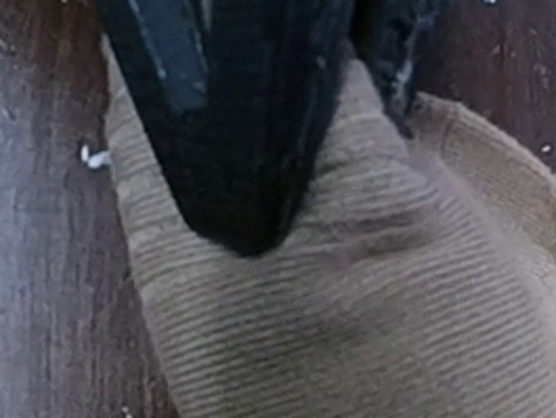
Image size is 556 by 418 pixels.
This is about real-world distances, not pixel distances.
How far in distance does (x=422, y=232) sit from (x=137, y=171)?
3.9 cm

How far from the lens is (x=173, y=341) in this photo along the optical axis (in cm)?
8.4

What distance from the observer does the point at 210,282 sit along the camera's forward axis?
8.0cm

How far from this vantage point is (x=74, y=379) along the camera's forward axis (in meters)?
0.10

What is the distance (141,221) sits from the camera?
0.296 ft

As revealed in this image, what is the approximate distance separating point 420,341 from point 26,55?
0.08 metres

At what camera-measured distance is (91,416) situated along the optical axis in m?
0.10

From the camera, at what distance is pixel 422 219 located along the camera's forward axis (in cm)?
7.7

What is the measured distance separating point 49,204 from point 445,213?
63 mm

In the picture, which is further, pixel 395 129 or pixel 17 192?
pixel 17 192

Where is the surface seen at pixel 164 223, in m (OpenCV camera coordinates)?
(-0.014, 0.002, 0.087)

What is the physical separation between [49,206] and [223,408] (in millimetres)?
47

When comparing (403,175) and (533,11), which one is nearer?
(403,175)

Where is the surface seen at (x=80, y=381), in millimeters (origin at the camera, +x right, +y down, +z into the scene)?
(-30, 27, 105)

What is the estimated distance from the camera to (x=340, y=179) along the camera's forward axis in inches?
2.94

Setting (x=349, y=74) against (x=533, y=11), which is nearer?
(x=349, y=74)

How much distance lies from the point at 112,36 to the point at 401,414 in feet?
0.17

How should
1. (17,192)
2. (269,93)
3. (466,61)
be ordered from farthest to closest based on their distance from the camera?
(466,61) → (17,192) → (269,93)

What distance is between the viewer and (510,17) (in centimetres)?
14.0

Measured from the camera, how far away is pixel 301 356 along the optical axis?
0.07 meters

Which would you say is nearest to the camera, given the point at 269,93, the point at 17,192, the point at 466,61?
the point at 269,93

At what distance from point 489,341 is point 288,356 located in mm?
22

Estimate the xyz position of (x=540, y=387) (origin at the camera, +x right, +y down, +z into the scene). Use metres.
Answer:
(0.029, 0.021, 0.076)
